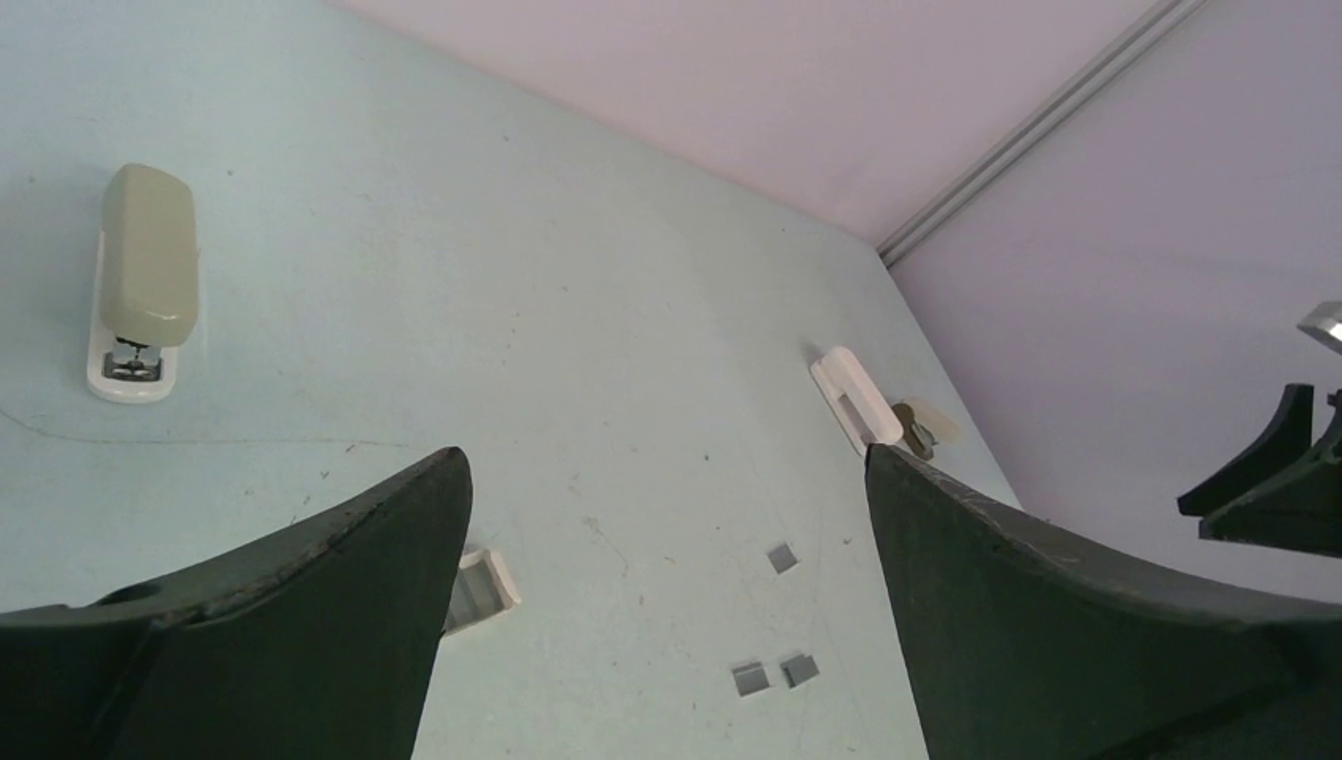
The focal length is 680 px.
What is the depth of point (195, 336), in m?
0.316
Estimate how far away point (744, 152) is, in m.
0.774
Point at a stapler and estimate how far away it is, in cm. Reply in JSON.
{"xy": [146, 281], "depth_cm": 26.0}
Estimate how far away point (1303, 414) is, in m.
0.484
